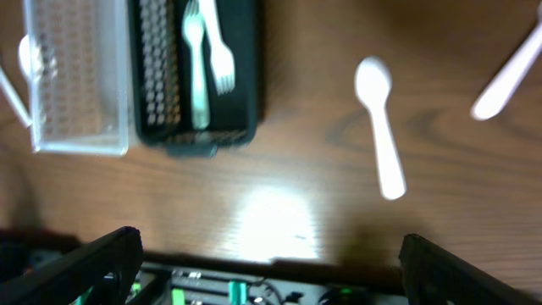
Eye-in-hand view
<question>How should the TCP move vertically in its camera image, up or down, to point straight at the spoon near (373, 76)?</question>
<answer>up</answer>
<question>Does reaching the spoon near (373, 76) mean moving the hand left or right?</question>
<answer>right</answer>
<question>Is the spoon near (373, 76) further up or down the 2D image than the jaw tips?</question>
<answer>up</answer>
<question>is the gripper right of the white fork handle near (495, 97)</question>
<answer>nope</answer>
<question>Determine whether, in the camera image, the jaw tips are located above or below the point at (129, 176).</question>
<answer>below</answer>
